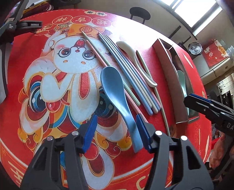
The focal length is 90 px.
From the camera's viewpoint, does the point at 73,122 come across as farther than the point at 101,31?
No

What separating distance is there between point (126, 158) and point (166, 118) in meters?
0.125

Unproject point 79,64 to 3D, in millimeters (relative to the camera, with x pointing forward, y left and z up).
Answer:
(152, 71, 56)

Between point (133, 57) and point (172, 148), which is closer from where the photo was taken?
point (172, 148)

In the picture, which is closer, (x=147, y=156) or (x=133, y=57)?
(x=147, y=156)

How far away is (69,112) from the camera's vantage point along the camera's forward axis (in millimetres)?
118

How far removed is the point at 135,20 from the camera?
33.96 inches

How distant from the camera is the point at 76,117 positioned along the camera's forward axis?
0.392 ft

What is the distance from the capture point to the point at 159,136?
7.0 cm

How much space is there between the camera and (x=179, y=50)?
0.428m

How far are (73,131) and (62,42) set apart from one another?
0.189m

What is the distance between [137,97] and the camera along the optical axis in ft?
0.554

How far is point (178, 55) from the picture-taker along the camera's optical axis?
0.842 ft

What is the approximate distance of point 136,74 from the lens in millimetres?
182

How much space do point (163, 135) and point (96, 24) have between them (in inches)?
12.87

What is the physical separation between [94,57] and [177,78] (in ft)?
0.648

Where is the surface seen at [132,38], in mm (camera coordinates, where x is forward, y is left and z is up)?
(249, -50, 180)
